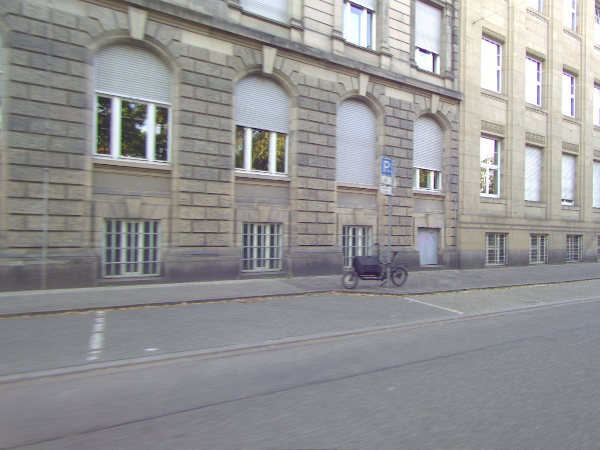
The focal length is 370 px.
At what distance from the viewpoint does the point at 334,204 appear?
12.3 metres

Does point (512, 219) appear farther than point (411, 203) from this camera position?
Yes

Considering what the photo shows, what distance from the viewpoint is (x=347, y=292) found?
9077 mm

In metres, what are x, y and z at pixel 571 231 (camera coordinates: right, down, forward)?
(14.61, 0.35, 19.25)

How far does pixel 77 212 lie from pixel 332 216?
7020 mm

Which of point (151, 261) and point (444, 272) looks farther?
point (444, 272)

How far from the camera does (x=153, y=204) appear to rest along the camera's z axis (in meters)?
9.71

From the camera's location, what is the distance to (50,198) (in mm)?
8557

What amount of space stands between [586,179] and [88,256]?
23829mm

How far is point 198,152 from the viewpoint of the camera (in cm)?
1013

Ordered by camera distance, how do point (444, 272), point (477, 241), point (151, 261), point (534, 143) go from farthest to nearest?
point (534, 143) → point (477, 241) → point (444, 272) → point (151, 261)

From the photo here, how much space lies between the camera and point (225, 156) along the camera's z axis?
1045cm

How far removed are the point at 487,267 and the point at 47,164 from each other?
15256mm

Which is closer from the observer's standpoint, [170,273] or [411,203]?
[170,273]

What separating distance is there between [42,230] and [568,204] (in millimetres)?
22673

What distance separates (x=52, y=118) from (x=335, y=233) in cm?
817

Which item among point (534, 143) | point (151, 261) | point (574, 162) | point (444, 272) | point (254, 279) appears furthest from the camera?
point (574, 162)

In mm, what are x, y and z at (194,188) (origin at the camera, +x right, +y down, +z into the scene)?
(-2803, -934, 9984)

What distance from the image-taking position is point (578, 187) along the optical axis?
19.6m

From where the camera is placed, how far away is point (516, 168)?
16786mm

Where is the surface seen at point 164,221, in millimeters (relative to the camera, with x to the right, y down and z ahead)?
(-3531, -86, 9781)

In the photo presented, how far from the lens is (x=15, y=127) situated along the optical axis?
8205mm

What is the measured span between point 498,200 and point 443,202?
3.43 m
